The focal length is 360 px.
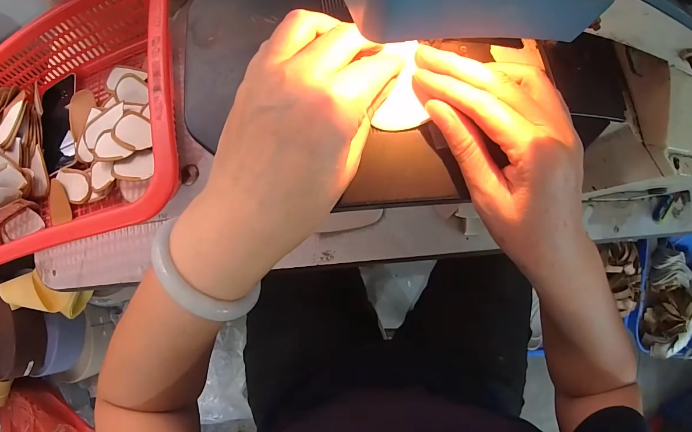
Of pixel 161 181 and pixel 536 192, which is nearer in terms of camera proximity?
pixel 536 192

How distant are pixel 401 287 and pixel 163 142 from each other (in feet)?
3.164

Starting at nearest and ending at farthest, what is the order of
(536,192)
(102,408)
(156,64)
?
(536,192) → (102,408) → (156,64)

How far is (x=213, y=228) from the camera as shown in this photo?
0.517 feet

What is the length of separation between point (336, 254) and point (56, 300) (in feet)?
1.752

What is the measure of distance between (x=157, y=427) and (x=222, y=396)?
2.063ft

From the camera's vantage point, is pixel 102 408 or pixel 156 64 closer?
pixel 102 408

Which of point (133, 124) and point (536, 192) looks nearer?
point (536, 192)

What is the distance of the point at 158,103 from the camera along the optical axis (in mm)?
261

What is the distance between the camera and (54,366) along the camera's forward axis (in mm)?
565

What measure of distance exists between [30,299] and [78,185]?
0.352 metres

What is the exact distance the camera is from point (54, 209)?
354mm

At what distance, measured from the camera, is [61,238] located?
0.246 m

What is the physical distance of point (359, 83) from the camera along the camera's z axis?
15.9cm

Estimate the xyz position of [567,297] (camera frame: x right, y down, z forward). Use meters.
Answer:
(0.142, 0.046, 0.193)

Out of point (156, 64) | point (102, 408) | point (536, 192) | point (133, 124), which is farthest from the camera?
point (133, 124)

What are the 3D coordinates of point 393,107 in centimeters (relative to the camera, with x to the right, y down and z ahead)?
(2.9, -6.6, 20.9)

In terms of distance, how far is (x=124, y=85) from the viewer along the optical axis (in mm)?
364

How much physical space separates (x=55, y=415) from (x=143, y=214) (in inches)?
30.64

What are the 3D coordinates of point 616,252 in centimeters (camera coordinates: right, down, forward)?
(86.7, 7.9, 90.4)

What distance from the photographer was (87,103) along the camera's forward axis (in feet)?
1.197

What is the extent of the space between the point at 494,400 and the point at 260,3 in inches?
19.15

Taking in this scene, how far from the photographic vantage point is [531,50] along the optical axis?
8.78 inches
